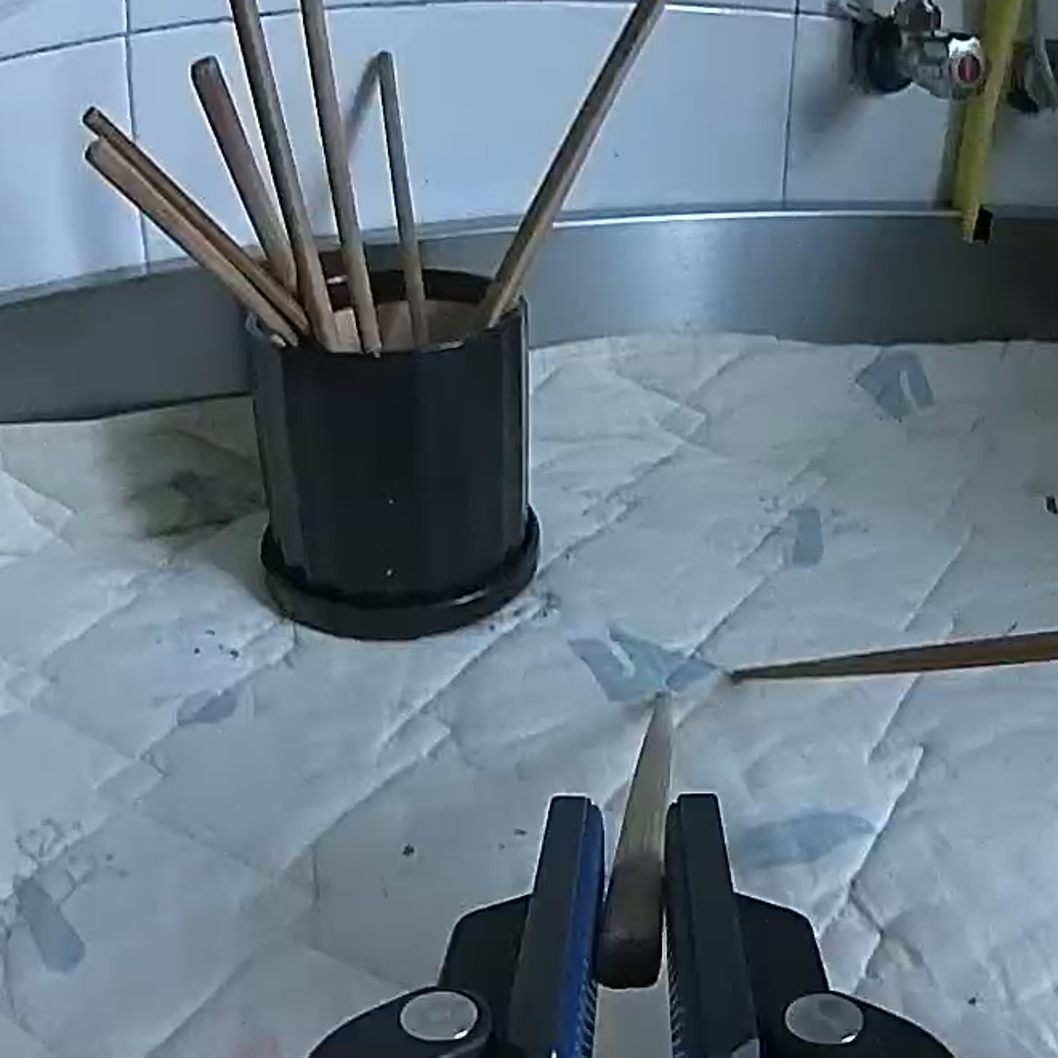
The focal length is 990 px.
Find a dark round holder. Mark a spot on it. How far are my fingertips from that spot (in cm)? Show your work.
Where the fingertips would meet: pixel (640, 823), depth ≈ 13.1 cm
Dark round holder: pixel (403, 526), depth ≈ 33.8 cm
Ahead = object depth − fingertip depth = 33.8 − 13.1 = 20.7 cm
Right of the fingertips ≈ -8.3 cm
Down from the fingertips ≈ -4.9 cm
Total distance = √(ahead² + right² + down²) = √(20.7² + (-8.3)² + (-4.9)²) = 22.8 cm
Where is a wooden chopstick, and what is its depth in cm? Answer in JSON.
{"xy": [510, 273], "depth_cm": 30.9}
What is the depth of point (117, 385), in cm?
38.7
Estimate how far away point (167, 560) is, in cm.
38.3
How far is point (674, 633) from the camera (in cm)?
36.0
